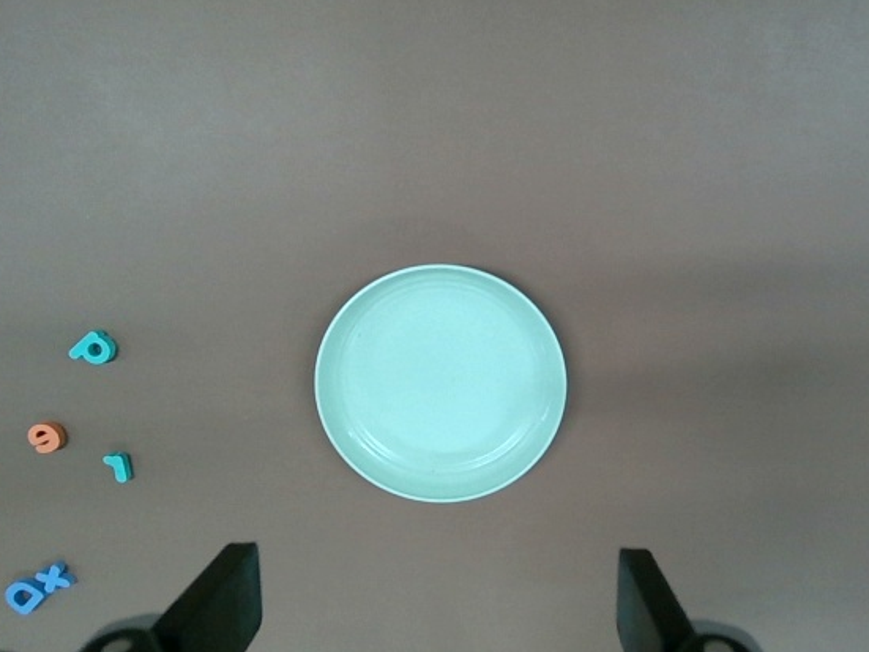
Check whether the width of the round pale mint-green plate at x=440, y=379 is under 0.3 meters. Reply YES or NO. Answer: YES
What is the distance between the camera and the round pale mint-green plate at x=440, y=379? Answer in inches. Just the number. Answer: 19.7
